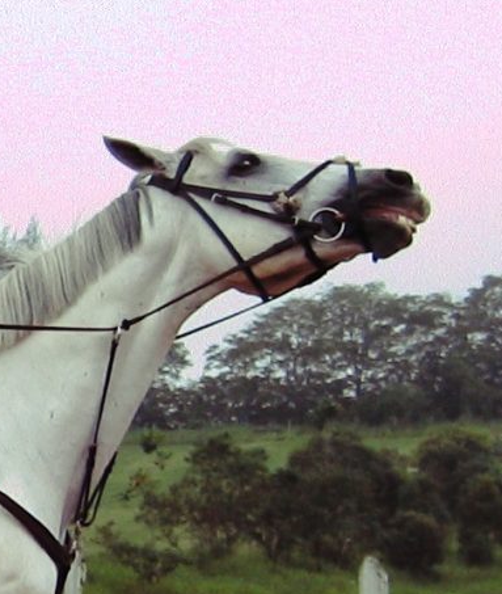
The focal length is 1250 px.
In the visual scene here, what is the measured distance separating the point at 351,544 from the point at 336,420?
3.69 feet

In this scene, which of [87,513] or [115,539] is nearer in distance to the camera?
[87,513]

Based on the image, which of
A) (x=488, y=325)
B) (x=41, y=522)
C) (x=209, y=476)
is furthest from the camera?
(x=488, y=325)

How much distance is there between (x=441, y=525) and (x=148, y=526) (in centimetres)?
259

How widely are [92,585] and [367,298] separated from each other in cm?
364

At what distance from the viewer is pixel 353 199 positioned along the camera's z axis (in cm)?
386

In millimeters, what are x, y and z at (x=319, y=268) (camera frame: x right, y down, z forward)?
(215, -91, 3956)

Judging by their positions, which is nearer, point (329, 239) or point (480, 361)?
point (329, 239)

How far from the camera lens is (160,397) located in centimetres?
1100

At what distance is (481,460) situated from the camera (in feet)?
38.1

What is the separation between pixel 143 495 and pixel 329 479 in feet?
5.24

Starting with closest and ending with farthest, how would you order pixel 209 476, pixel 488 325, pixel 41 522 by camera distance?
pixel 41 522
pixel 209 476
pixel 488 325

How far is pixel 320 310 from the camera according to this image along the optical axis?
11.3 meters

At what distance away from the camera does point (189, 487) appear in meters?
10.7

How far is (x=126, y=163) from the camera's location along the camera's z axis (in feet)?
12.8

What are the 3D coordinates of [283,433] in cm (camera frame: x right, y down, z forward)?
(29, 121, 1113)

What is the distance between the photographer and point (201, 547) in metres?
10.6

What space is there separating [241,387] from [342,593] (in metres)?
2.12

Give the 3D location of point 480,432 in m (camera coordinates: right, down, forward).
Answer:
(2.17, 1.28, 11.86)

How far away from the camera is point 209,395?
37.4ft

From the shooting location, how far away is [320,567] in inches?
426

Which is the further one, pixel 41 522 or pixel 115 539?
pixel 115 539

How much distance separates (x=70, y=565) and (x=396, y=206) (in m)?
1.46
